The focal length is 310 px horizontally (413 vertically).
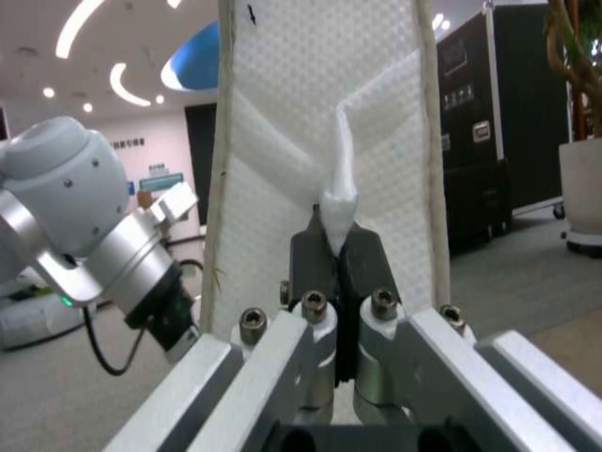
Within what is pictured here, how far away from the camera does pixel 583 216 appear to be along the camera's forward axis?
161.3 centimetres

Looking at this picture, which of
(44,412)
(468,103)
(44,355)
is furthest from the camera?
(468,103)

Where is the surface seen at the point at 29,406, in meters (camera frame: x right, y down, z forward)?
(-1.198, 0.606, 1.328)

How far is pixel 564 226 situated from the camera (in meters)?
2.190

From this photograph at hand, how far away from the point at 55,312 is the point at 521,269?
316.0cm

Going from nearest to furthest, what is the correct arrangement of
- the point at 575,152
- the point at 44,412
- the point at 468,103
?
the point at 44,412 < the point at 575,152 < the point at 468,103

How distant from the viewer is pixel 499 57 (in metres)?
2.189

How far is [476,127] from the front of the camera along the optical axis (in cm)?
233.8

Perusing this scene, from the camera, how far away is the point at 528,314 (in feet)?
3.912

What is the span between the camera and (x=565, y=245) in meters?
1.831

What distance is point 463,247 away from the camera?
7.256 feet

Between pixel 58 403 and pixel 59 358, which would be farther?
pixel 59 358

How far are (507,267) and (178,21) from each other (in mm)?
4875

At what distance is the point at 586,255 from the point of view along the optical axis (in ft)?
5.307

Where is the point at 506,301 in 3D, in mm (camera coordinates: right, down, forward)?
(912, 263, 1345)

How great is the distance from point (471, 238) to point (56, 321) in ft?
10.322

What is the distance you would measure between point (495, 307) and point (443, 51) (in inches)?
74.62

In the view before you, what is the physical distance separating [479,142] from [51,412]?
283.9cm

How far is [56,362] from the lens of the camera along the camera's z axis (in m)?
1.769

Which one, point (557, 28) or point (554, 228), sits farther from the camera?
point (554, 228)

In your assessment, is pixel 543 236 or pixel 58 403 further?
pixel 543 236

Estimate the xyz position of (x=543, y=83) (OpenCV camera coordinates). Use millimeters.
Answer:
(1848, -796, 2306)

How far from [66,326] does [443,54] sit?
11.436 feet
